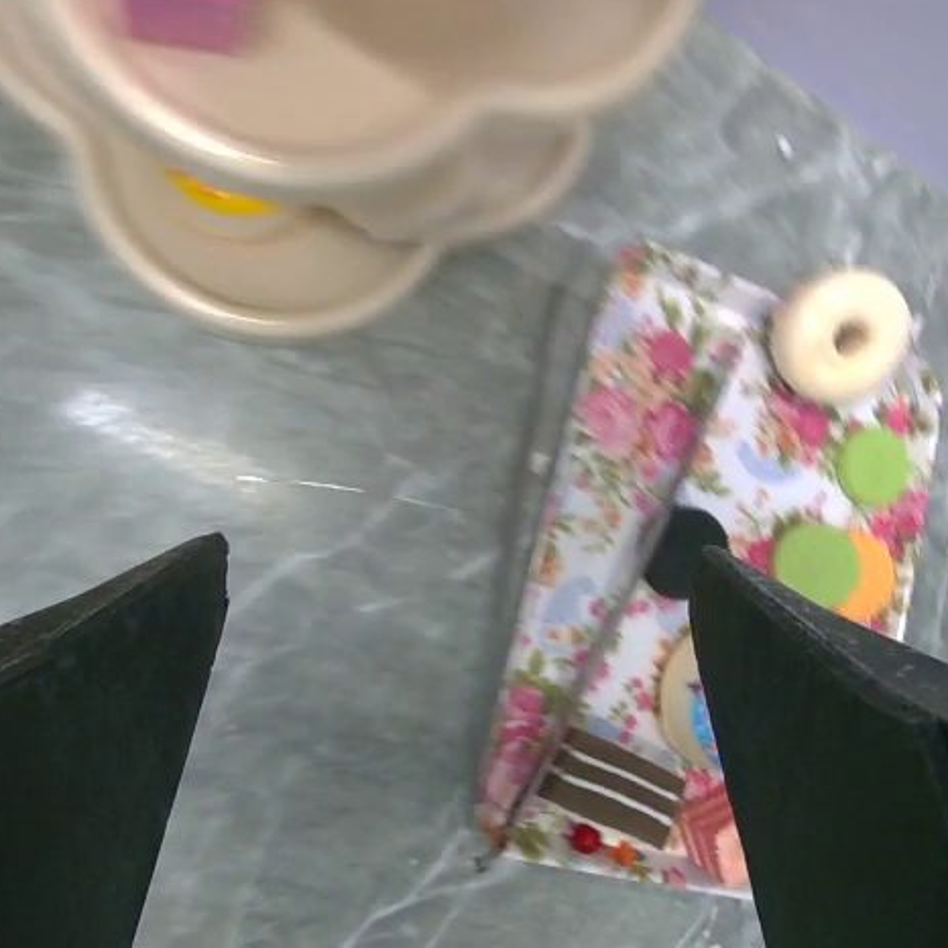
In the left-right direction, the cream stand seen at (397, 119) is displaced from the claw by 1 inch to the left.
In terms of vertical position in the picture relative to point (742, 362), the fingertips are further down.
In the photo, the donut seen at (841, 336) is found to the right of the gripper.
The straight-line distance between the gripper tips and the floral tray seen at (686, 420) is 11 inches.
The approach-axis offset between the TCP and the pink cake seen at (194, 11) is 6 inches.
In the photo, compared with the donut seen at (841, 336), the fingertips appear lower.
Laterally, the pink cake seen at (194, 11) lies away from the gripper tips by 3 inches to the left.
